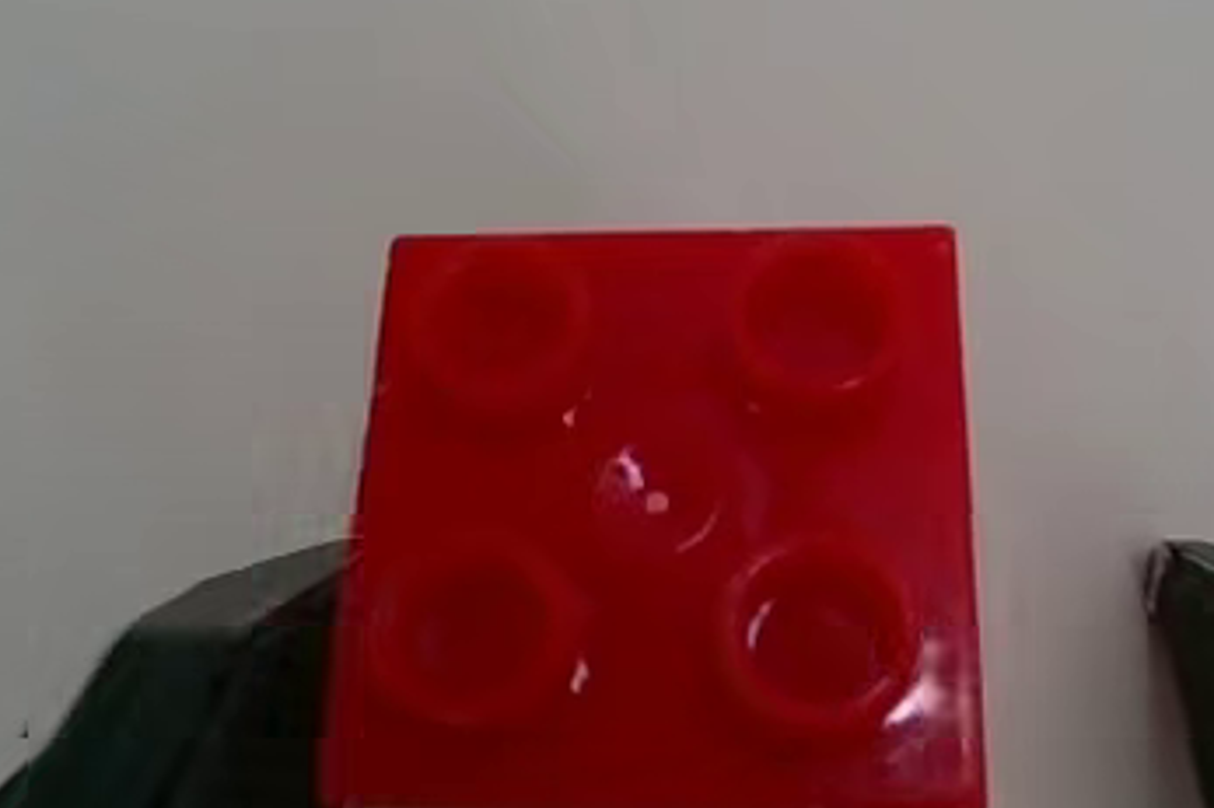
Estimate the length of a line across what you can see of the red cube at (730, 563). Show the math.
Actual span ≈ 3.4 cm
Edge pixels: (351, 563), (970, 563)
Span in pixels = 970 - 351 = 619 px
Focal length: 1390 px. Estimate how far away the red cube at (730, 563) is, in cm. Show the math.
Distance = focal length * actual span / span in pixels = 1390 * 3.4 / 619 = 7.6 cm
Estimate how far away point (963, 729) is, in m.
0.072
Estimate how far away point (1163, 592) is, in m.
0.100
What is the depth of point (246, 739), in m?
0.073
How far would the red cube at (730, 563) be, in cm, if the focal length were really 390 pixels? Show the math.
Distance = focal length * actual span / span in pixels = 390 * 3.4 / 619 = 2.1 cm
